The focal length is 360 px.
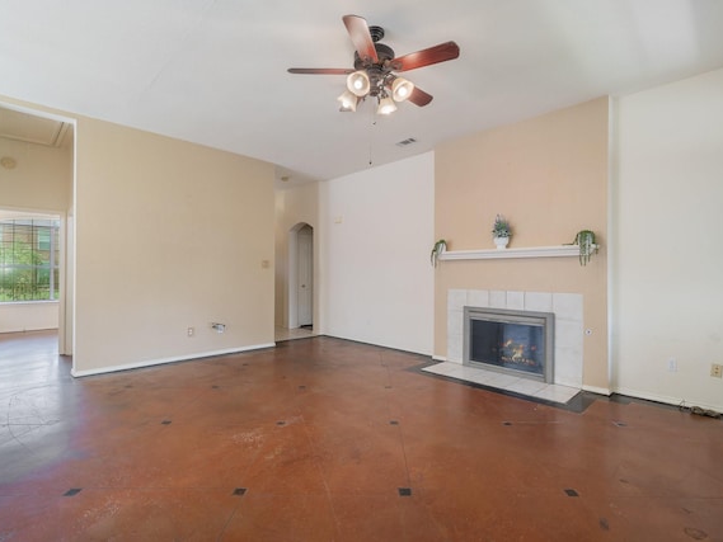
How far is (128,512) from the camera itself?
6.22 feet

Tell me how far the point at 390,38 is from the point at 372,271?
151 inches

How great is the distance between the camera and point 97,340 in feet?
14.4

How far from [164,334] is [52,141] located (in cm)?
341

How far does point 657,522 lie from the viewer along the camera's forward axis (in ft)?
5.69

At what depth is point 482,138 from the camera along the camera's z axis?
451cm

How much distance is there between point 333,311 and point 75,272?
391 centimetres

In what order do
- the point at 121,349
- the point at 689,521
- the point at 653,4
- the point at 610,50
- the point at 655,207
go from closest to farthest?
the point at 689,521, the point at 653,4, the point at 610,50, the point at 655,207, the point at 121,349

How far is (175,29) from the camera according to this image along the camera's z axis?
8.93 ft

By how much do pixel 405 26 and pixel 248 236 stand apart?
3953mm

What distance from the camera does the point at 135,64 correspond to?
10.5 ft

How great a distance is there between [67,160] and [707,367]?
28.1ft

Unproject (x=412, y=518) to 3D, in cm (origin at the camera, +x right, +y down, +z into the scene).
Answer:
(26, 125, 180)

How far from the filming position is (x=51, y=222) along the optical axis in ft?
26.1

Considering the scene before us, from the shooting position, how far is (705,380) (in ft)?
10.2

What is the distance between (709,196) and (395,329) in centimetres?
402

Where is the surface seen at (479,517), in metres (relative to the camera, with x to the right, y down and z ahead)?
(0.61, 1.26, 1.81)

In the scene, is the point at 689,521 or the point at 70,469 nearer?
the point at 689,521

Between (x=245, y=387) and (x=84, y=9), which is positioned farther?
(x=245, y=387)

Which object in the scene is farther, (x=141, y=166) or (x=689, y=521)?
(x=141, y=166)

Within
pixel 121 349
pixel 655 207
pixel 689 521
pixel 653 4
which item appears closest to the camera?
pixel 689 521

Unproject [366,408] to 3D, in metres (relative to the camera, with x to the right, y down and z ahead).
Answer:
(0.05, 1.26, 3.29)

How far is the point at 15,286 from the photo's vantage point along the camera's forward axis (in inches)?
297
